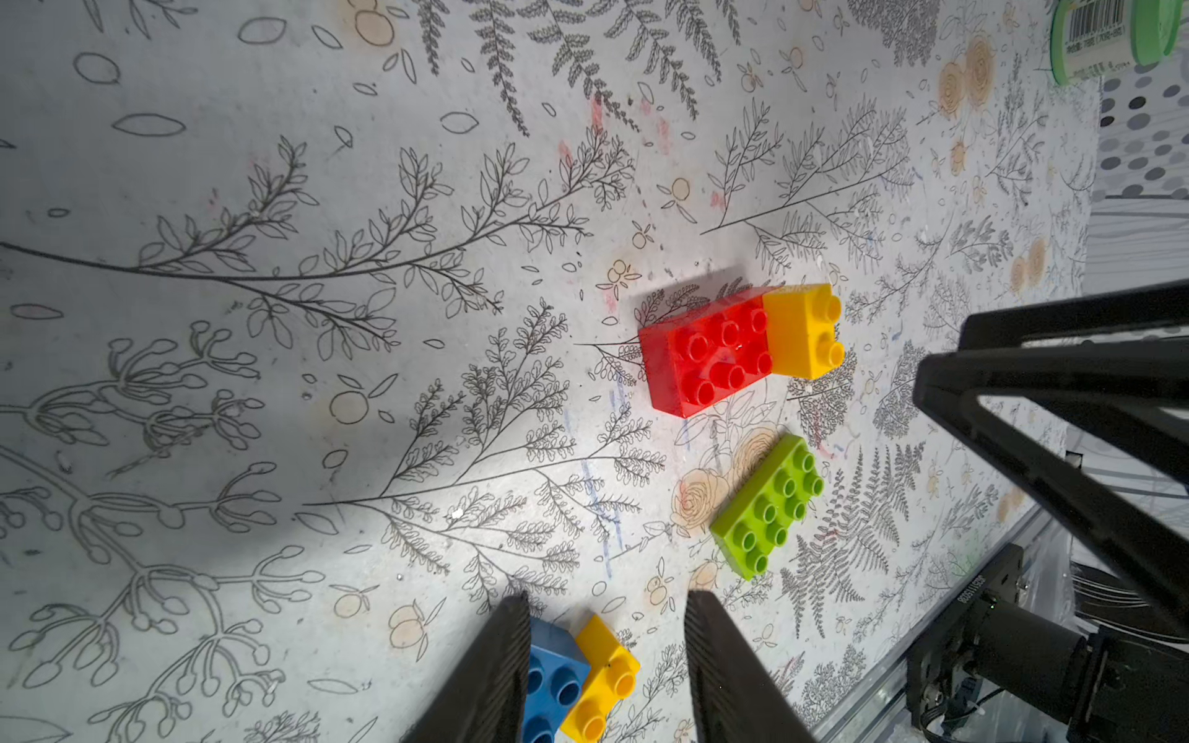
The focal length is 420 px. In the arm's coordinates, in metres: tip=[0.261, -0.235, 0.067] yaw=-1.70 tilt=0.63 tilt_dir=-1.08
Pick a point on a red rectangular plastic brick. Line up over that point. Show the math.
Red rectangular plastic brick: pixel (708, 354)
Where the gripper would land: (517, 512)
Gap right in the picture: about 0.067 m
Gap up in the picture: about 0.049 m
Picture right, in the arm's axes = (cos(yaw), sin(yaw)) = (cos(-1.70), sin(-1.70)) = (-0.129, -0.992)
Picture up, in the arm's axes = (-sin(yaw), cos(yaw)) = (0.992, -0.129)
Move = gap right * picture right + gap up * picture up = 0.067 * (-0.129, -0.992) + 0.049 * (0.992, -0.129) = (0.040, -0.073) m
New position = tip + move = (0.261, -0.235) + (0.040, -0.073) = (0.301, -0.308) m
Length of the move = sqrt(0.040^2 + (-0.073)^2) = 0.083 m
Already lined up (within 0.02 m)? 0.083 >= 0.02, so no
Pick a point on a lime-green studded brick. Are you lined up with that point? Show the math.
Lime-green studded brick: pixel (749, 530)
Where the gripper would land: (517, 512)
Gap right in the picture: about 0.103 m
Gap up in the picture: about -0.026 m
Picture right, in the arm's axes = (cos(yaw), sin(yaw)) = (cos(-1.70), sin(-1.70)) = (-0.129, -0.992)
Picture up, in the arm's axes = (-sin(yaw), cos(yaw)) = (0.992, -0.129)
Move = gap right * picture right + gap up * picture up = 0.103 * (-0.129, -0.992) + (-0.026) * (0.992, -0.129) = (-0.039, -0.099) m
New position = tip + move = (0.261, -0.235) + (-0.039, -0.099) = (0.222, -0.334) m
Length of the move = sqrt((-0.039)^2 + (-0.099)^2) = 0.106 m
Lined up (within 0.02 m)? 0.106 >= 0.02, so no
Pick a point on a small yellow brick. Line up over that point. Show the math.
Small yellow brick: pixel (609, 685)
Where the gripper would land: (517, 512)
Gap right in the picture: about 0.026 m
Gap up in the picture: about -0.059 m
Picture right, in the arm's axes = (cos(yaw), sin(yaw)) = (cos(-1.70), sin(-1.70)) = (-0.129, -0.992)
Picture up, in the arm's axes = (-sin(yaw), cos(yaw)) = (0.992, -0.129)
Move = gap right * picture right + gap up * picture up = 0.026 * (-0.129, -0.992) + (-0.059) * (0.992, -0.129) = (-0.062, -0.018) m
New position = tip + move = (0.261, -0.235) + (-0.062, -0.018) = (0.199, -0.253) m
Length of the move = sqrt((-0.062)^2 + (-0.018)^2) = 0.065 m
Already lined up (within 0.02 m)? 0.065 >= 0.02, so no
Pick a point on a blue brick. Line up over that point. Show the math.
Blue brick: pixel (559, 669)
Where the gripper would land: (517, 512)
Gap right in the picture: about 0.007 m
Gap up in the picture: about -0.045 m
Picture right, in the arm's axes = (cos(yaw), sin(yaw)) = (cos(-1.70), sin(-1.70)) = (-0.129, -0.992)
Picture up, in the arm's axes = (-sin(yaw), cos(yaw)) = (0.992, -0.129)
Move = gap right * picture right + gap up * picture up = 0.007 * (-0.129, -0.992) + (-0.045) * (0.992, -0.129) = (-0.046, -0.001) m
New position = tip + move = (0.261, -0.235) + (-0.046, -0.001) = (0.215, -0.236) m
Length of the move = sqrt((-0.046)^2 + (-0.001)^2) = 0.046 m
Already lined up (within 0.02 m)? 0.046 >= 0.02, so no
